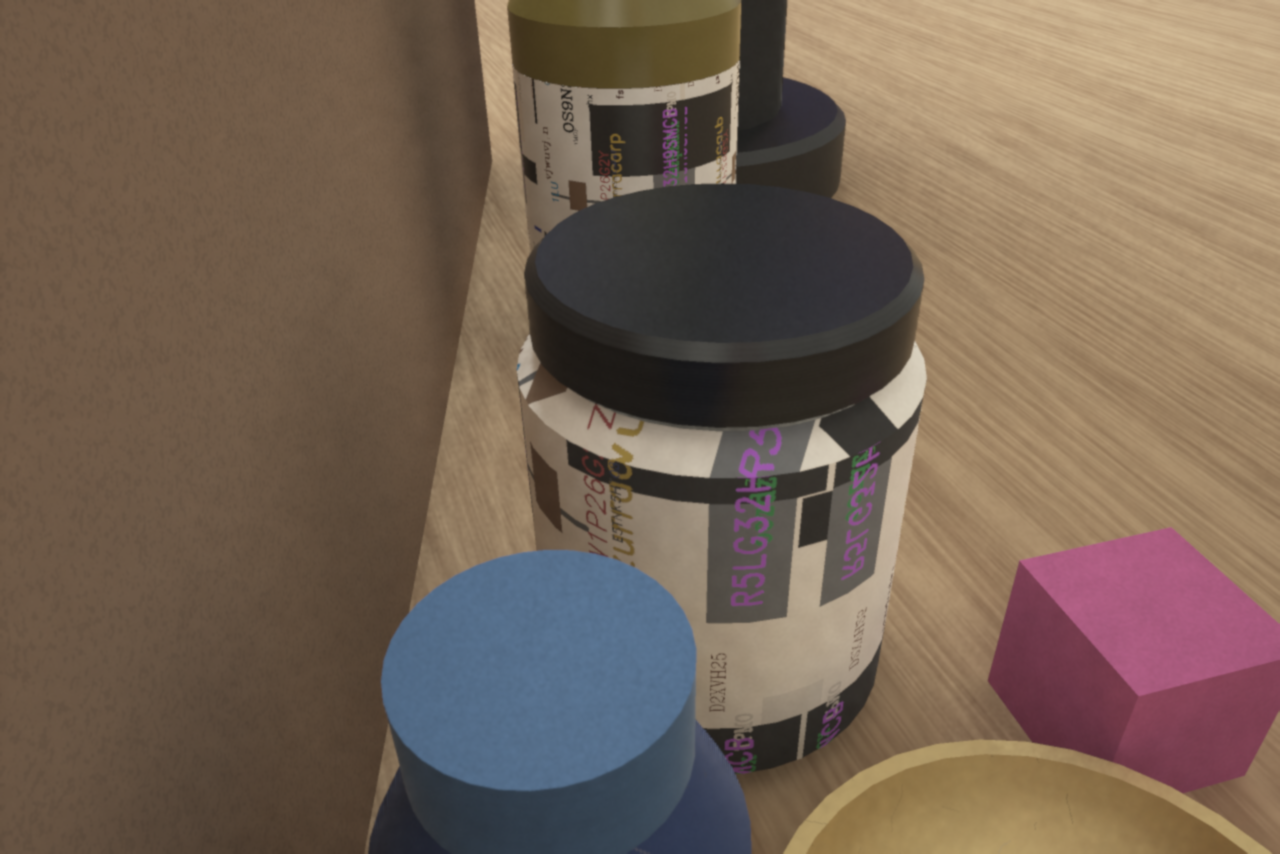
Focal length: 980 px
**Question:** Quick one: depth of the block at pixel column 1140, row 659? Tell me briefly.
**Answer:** 6.6 inches from the camera.

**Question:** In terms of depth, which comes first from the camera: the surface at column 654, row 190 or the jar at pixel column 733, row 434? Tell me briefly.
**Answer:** the jar at pixel column 733, row 434

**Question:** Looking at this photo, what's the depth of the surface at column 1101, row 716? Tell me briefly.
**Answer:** 6.8 inches or so.

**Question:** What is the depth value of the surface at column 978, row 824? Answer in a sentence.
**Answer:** The camera is 6.6 inches from the surface at column 978, row 824.

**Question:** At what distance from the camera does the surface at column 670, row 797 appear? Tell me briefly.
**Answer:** Somewhere near 3.6 inches.

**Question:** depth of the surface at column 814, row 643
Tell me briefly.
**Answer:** Close to 6.6 inches.

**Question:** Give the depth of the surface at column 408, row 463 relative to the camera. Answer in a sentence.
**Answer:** Its depth is about 9.3 inches.

